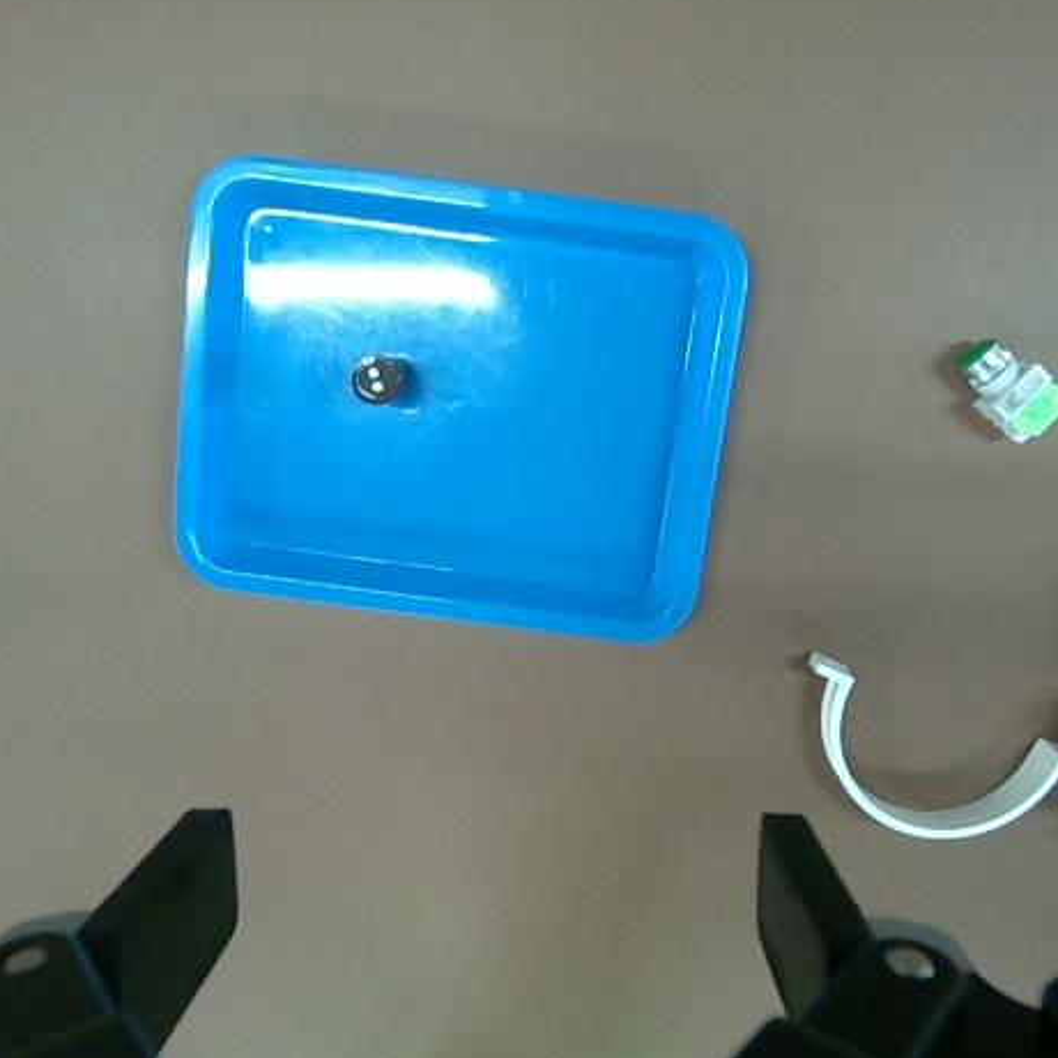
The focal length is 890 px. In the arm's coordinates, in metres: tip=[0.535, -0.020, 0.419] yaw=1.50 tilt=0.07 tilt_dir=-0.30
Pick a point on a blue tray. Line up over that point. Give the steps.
Blue tray: at (532, 488)
Going straight down, the gripper lands at: (546, 524)
Offset right in the picture: about -0.009 m
Offset up in the picture: about 0.023 m
Picture right, in the arm's axes = (cos(yaw), sin(yaw)) = (cos(1.50), sin(1.50)) = (0.071, 0.997)
Picture up, in the arm's axes = (-sin(yaw), cos(yaw)) = (-0.997, 0.071)
Move = offset right * picture right + offset up * picture up = -0.009 * (0.071, 0.997) + 0.023 * (-0.997, 0.071) = (-0.024, -0.007) m
Target = tip + move = (0.535, -0.020) + (-0.024, -0.007) = (0.511, -0.027) m
Distance to move = sqrt((-0.024)^2 + (-0.007)^2) = 0.025 m
Lined up to begin with (within 0.02 m)? 0.025 >= 0.02, so no
